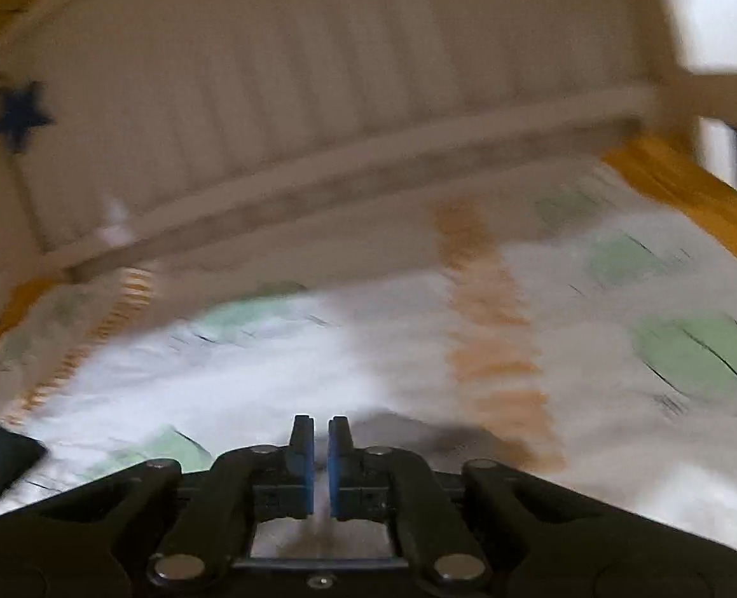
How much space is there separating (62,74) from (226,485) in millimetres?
1530

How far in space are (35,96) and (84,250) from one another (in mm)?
545

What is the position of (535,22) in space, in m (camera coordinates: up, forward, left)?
(0.655, 0.938, -0.410)

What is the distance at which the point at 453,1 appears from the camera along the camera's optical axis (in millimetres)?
950

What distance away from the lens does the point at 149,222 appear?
1.23m

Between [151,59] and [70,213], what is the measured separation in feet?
1.84

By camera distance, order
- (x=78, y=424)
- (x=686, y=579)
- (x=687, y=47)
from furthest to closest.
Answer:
(x=687, y=47), (x=78, y=424), (x=686, y=579)

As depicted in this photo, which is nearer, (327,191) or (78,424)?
(78,424)

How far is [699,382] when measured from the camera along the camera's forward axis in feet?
1.20

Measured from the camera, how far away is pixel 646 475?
1.010 ft

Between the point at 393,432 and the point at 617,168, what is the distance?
2.637ft

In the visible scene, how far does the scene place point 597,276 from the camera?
617mm

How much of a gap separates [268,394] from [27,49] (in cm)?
139.1

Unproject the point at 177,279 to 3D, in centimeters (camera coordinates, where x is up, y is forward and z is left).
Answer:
(5.6, 118.6, 50.5)

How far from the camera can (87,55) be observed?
1.07m

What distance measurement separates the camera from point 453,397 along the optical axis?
1.612 feet

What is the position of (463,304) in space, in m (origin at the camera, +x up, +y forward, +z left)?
(-0.007, 0.670, -0.137)

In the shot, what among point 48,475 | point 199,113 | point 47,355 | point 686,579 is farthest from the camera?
point 199,113

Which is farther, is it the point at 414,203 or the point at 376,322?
the point at 414,203

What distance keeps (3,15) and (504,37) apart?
139.6 centimetres

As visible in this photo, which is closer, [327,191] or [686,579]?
[686,579]

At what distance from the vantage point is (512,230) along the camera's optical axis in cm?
86.7

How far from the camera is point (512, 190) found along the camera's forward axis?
1010 millimetres
